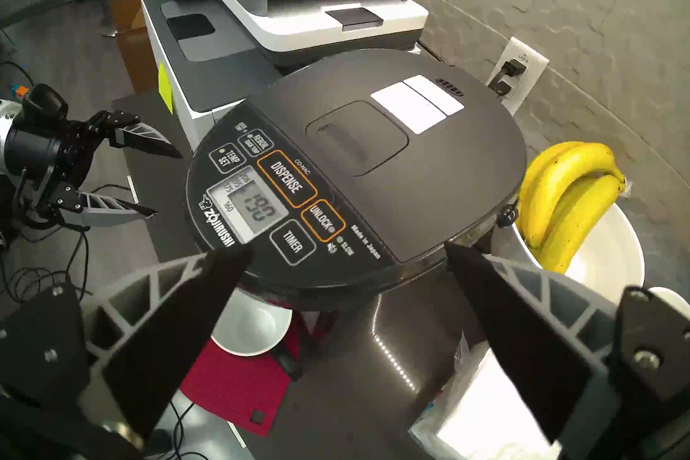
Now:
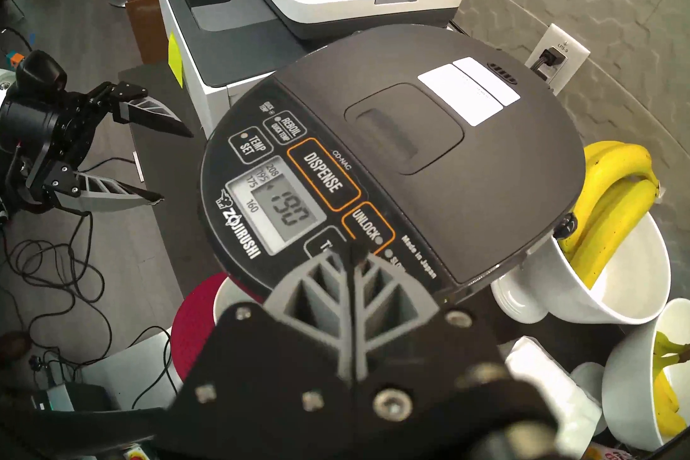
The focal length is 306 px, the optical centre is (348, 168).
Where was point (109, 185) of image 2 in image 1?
[108, 202]
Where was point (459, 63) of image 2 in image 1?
[409, 81]
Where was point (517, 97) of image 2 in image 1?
[461, 107]
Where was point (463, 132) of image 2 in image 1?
[408, 139]
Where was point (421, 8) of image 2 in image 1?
[386, 32]
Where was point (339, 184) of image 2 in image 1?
[300, 186]
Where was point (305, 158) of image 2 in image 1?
[272, 166]
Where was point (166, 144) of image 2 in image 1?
[158, 167]
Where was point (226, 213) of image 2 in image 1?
[207, 213]
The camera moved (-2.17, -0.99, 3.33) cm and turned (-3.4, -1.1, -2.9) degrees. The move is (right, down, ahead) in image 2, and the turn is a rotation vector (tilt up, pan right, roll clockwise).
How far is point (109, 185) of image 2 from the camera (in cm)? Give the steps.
In image 1: (108, 202)
Lens distortion: too large to triangulate
Depth by eye ~ 24.1 cm
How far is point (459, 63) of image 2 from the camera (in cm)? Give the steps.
In image 1: (409, 81)
Lens distortion: small
Without the rotation = (409, 81) rotated by (3.4, 1.1, 2.9) degrees = (421, 64)
Parallax in x = 421 - 459 = -38 px
Pixels from centre = 421 - 348 = 73 px
Depth = (focal length * move right - pixels from centre * move ahead) / parallax = (306 * (-2.17) - 73 * 3.33) / (-38) = (-664.02 - 243.09) / (-38) = -907.11 / (-38) = 23.9 cm
